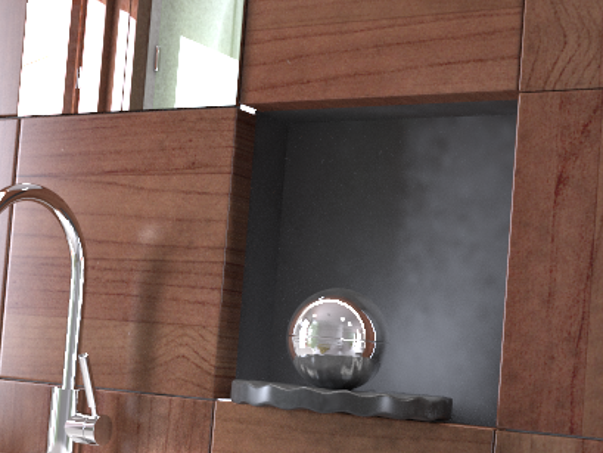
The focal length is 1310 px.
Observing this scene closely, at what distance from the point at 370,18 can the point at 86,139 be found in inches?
14.9

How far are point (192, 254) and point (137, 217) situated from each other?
0.09m

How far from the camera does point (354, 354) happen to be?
1.26 meters

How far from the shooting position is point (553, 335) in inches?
47.8

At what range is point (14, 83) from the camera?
62.7 inches

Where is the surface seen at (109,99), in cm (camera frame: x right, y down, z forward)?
(-22, -15, 151)

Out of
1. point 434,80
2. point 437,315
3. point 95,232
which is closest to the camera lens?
point 434,80

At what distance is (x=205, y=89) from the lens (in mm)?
1440

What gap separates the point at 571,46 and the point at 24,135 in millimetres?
675

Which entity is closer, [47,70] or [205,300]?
[205,300]

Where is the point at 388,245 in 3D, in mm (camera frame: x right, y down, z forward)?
(94, 21, 1440)

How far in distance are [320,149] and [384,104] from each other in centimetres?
15

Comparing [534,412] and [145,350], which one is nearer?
[534,412]

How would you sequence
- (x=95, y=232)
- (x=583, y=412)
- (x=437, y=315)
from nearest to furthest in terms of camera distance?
(x=583, y=412)
(x=437, y=315)
(x=95, y=232)

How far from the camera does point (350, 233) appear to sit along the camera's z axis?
147cm

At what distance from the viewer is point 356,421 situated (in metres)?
1.30

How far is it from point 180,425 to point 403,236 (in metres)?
0.32

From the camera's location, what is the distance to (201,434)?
54.7 inches

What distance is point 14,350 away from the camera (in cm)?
154

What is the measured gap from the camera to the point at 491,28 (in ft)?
4.22

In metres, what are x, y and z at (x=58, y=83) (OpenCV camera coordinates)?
(-0.29, -0.17, 1.55)

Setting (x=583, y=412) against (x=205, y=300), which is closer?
(x=583, y=412)

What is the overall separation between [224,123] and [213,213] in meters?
0.10
